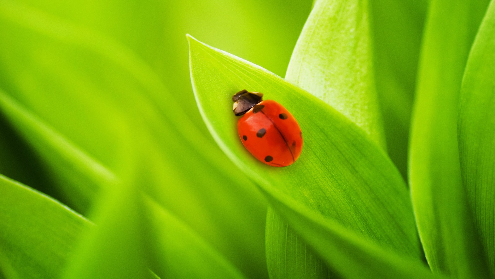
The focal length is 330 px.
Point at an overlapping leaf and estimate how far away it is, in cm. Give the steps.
Pixel: (318, 159)
Edge pixels: (189, 42), (417, 246)
Size in pixels = sqrt((417 - 189)^2 + (246 - 42)^2) = 306 px
True size: about 2.5 cm
Depth = focal length * true size / size in pixels = 330 * 2.5 / 306 = 2.7 cm
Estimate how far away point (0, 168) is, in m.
0.038
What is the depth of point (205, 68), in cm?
2.6
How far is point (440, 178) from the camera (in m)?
0.029
